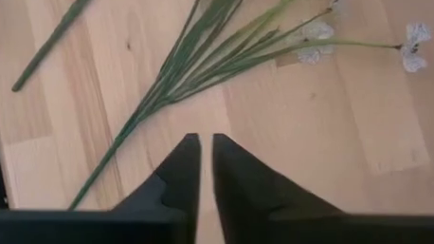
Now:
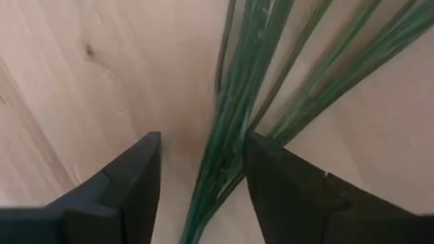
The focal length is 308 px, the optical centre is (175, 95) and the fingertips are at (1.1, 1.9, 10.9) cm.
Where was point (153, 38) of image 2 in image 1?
[156, 47]
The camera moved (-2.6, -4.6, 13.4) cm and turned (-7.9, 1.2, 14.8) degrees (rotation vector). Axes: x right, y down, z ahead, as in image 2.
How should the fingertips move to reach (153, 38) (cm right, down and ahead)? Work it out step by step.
In image 1: (156, 47)
Lens distortion: small
Corrected for the turn = (156, 47) rotated by (7.9, -1.2, -14.8) degrees = (131, 10)
Disparity in y = 10 - 38 = -28 px
Pixels from centre = 10 - 95 = -85 px
Depth = (focal length * move down - pixels from centre * move ahead) / disparity = (308 * (-4.6) - (-85) * 13.4) / (-28) = (-1416.8 - (-1139)) / (-28) = -277.8 / (-28) = 9.9 cm
Right of the camera = (x - centre x) * depth / focal length = (153 - 175) * 9.9 / 308 = -0.7 cm
Down from the camera = (y - centre y) * depth / focal length = (38 - 95) * 9.9 / 308 = -1.8 cm
From the fingertips = (right, down, depth) - fingertips = (-0.7, -1.8, 9.9) - (1.1, 1.9, 10.9) = (-1.8, -3.7, -1.0) cm
If I closed now, would that point be between the fingertips? no
